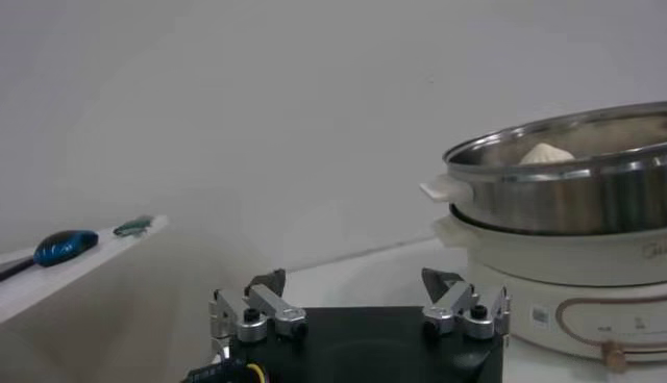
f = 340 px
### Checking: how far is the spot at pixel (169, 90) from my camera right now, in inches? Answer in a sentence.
The distance between the camera and the spot at pixel (169, 90) comes out to 25.5 inches.

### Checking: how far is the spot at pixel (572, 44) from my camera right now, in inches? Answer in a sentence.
In this image, the depth of the spot at pixel (572, 44) is roughly 26.2 inches.

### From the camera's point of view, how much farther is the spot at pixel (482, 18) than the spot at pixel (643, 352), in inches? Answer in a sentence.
The extra depth of the spot at pixel (482, 18) over the spot at pixel (643, 352) is 13.2 inches.

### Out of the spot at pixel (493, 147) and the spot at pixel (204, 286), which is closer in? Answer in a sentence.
Weighing the spot at pixel (493, 147) against the spot at pixel (204, 286) for camera distance, the nearer is the spot at pixel (493, 147).

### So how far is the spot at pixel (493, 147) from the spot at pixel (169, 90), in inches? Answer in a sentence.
The estimated distance from the spot at pixel (169, 90) to the spot at pixel (493, 147) is 23.2 inches.

